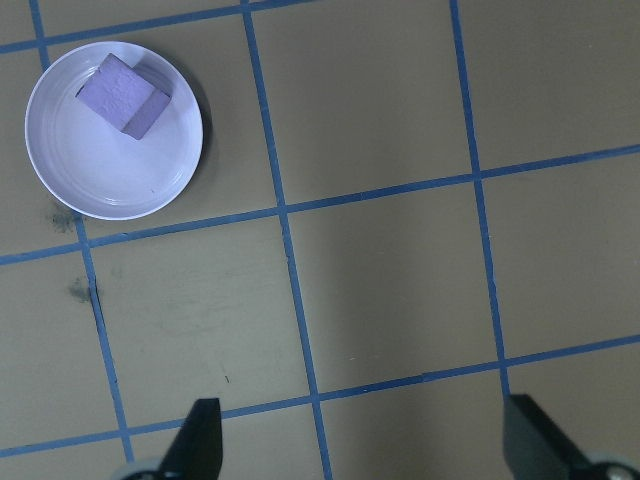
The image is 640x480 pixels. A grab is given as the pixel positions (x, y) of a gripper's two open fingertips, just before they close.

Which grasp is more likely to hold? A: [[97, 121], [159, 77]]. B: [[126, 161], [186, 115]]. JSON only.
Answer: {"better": "A", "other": "misses"}

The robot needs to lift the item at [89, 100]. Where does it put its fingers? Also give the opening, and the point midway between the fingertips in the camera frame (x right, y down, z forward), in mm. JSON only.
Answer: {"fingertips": [[104, 127], [150, 69]], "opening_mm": 82, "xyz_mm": [-220, -154, 512]}

